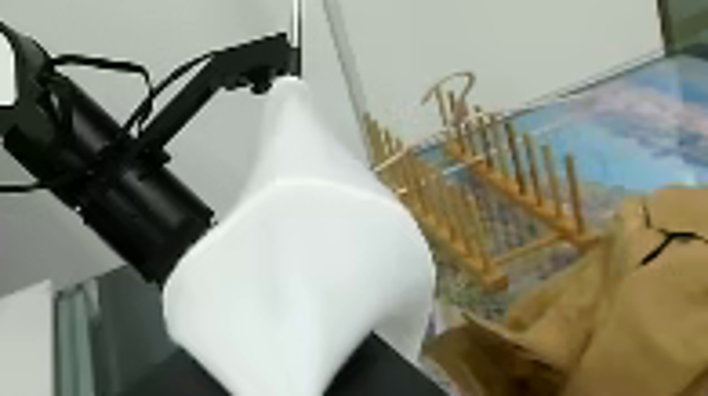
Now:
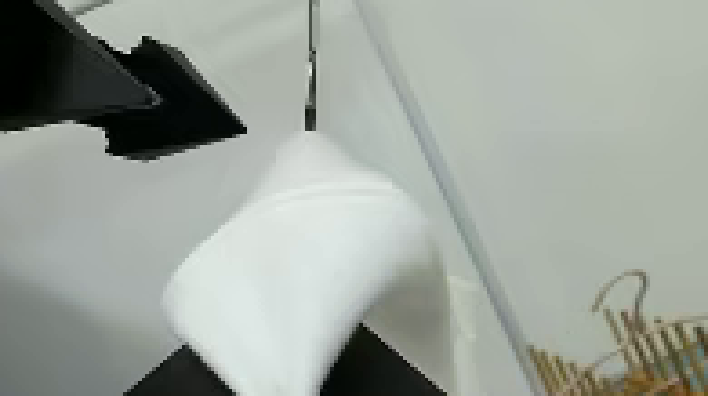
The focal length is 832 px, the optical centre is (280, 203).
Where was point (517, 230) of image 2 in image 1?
[371, 1]
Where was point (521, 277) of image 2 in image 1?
[367, 46]
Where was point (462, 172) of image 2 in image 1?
out of view
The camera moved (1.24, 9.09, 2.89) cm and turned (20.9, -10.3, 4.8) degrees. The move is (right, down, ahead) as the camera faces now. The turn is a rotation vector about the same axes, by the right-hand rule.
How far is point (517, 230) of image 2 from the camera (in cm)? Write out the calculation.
Match in image 1: (371, 1)
Lens distortion: small
Without the rotation = (371, 1) rotated by (-20.9, 10.3, -4.8) degrees = (520, 294)
Shift in y = 294 - 230 = 64 px
Pixels from centre = 294 - 203 = 91 px
Depth = (focal length * move down - pixels from centre * move ahead) / shift = (832 * 9.09 - 91 * 2.89) / 64 = (7562.88 - 262.99) / 64 = 7299.89 / 64 = 114.1 cm
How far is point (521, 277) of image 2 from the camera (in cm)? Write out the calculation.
Match in image 1: (367, 46)
Lens distortion: small
Without the rotation = (367, 46) rotated by (-20.9, 10.3, -4.8) degrees = (523, 340)
Shift in y = 340 - 277 = 63 px
Pixels from centre = 340 - 203 = 137 px
Depth = (focal length * move down - pixels from centre * move ahead) / shift = (832 * 9.09 - 137 * 2.89) / 63 = (7562.88 - 395.93) / 63 = 7166.95 / 63 = 113.8 cm
